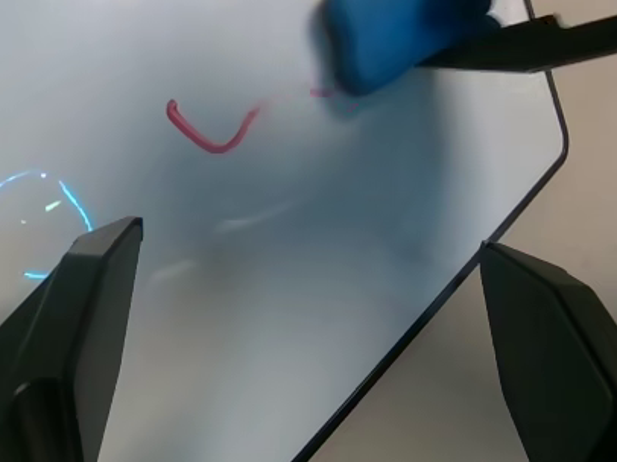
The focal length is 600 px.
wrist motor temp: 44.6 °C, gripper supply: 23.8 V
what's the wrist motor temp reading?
44.6 °C

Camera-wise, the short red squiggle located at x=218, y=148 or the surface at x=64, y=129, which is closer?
the surface at x=64, y=129

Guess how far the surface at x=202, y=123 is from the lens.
19.1 cm

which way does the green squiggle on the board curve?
It's red, not green; it dips like a U.

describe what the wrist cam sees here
A shiny whitish board with a dark edge fills most of the view, with a short curved red mark near the upper middle and a blue eraser-like block at the top, next to a black arm-like part. Two dark gripper fingers come in from the lower left and right. There are some bright cyan streaks at the left, and a plain beige surface shows beyond the board.

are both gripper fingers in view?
Yes, one is at the left and one at the right.

